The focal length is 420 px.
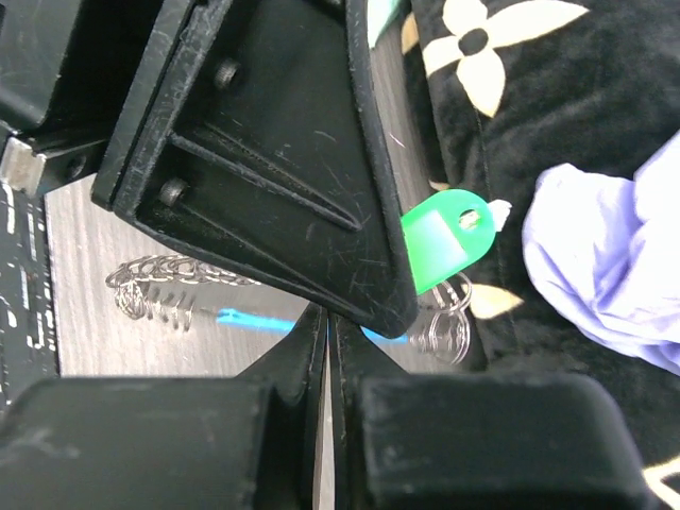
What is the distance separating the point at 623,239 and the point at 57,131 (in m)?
0.30

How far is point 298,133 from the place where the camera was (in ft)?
0.31

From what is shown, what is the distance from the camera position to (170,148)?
87 mm

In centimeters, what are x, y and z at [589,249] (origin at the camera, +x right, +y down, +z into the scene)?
(16.9, -0.7, 27.4)

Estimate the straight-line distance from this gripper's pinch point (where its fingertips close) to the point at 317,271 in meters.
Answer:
0.04

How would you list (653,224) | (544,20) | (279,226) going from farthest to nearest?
(544,20)
(653,224)
(279,226)

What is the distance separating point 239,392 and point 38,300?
43.1 cm

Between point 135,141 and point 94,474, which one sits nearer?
point 94,474

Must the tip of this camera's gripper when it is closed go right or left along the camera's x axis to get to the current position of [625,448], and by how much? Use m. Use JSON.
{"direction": "right", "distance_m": 0.024}

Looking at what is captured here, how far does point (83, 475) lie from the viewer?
1.19 inches

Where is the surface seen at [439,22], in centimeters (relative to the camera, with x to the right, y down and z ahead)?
(10.1, -22.9, 40.0)

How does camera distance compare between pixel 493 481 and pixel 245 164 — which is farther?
pixel 245 164

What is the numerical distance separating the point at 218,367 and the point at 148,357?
6.6cm

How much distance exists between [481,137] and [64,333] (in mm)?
420

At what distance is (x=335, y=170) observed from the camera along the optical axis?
0.10 meters

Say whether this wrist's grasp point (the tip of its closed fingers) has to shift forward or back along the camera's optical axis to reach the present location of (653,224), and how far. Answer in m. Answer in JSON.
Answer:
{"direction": "forward", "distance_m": 0.088}

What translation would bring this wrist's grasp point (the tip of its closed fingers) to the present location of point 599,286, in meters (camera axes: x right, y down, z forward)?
(0.172, -0.001, 0.115)

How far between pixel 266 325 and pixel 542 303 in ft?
0.84

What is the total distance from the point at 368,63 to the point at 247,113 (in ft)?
0.10

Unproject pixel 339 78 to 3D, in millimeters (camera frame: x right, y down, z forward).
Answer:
(1, -39, 89)

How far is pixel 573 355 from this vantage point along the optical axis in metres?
0.32

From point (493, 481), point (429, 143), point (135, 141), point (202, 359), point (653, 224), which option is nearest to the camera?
point (493, 481)

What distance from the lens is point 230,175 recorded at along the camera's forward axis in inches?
3.90

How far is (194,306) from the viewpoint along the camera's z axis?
41.3 cm

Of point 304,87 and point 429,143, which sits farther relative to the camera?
point 429,143

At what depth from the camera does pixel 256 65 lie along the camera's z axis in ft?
0.29

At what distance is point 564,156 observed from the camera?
1.081 ft
